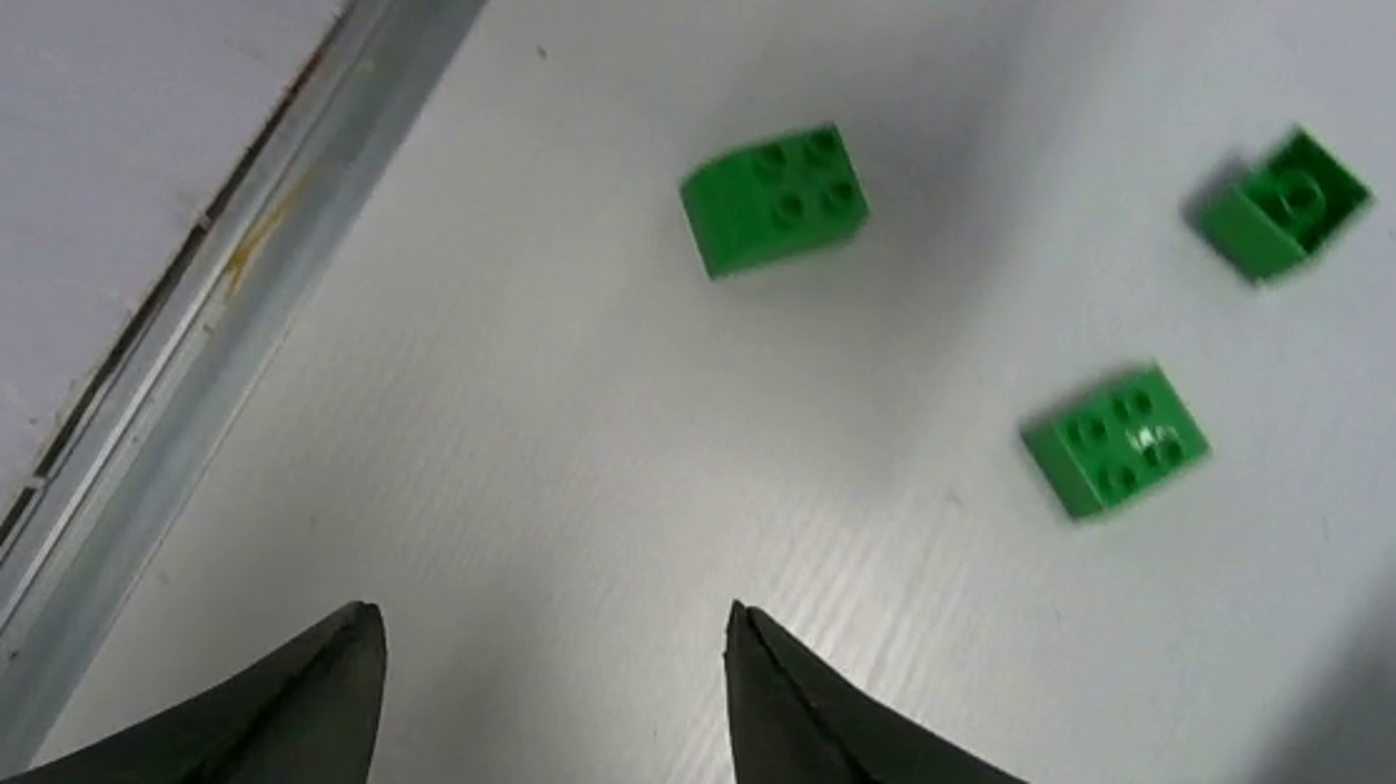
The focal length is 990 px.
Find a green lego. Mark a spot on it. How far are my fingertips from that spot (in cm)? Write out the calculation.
Where the fingertips would meet: at (553, 630), depth ≈ 14.9 cm
Green lego: at (775, 199), depth ≈ 28.7 cm
Forward = object depth - fingertip depth = 28.7 - 14.9 = 13.8 cm
Right of the fingertips ≈ 5.9 cm
Down from the fingertips ≈ -11.1 cm
Distance = sqrt(forward^2 + right^2 + down^2) = sqrt(13.8^2 + 5.9^2 + (-11.1)^2) = 18.7 cm
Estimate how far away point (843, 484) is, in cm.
29.6
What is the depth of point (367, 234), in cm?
30.2
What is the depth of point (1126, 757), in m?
0.29
